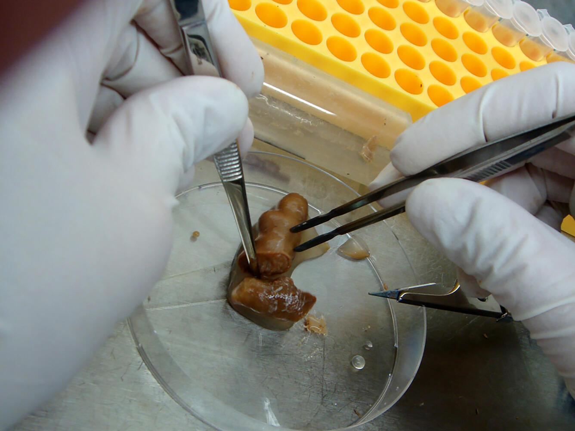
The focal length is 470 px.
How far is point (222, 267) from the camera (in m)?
0.117
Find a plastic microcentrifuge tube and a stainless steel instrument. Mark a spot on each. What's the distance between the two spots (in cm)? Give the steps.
Plastic microcentrifuge tube: at (545, 38), depth ≈ 16.6 cm
Stainless steel instrument: at (446, 299), depth ≈ 12.2 cm
Difference across the image ≈ 9.8 cm
Depth difference = 16.6 - 12.2 = 4.4 cm
Distance = √(difference across the image² + depth difference²) = √(9.8² + 4.4²) = 10.7 cm
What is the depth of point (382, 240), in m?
0.132
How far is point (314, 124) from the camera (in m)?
0.138
